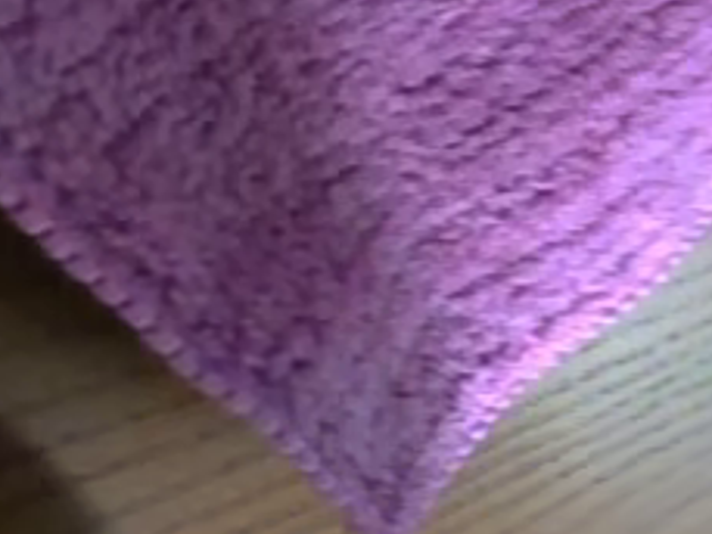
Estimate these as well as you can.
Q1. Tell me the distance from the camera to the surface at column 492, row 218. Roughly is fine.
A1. 111 mm

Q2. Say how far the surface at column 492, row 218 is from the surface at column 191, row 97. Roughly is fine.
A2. 38 mm

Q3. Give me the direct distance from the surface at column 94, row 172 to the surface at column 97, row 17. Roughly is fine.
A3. 12 mm

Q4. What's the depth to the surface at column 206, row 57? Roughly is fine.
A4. 88 mm

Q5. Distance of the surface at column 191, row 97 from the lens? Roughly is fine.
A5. 88 mm

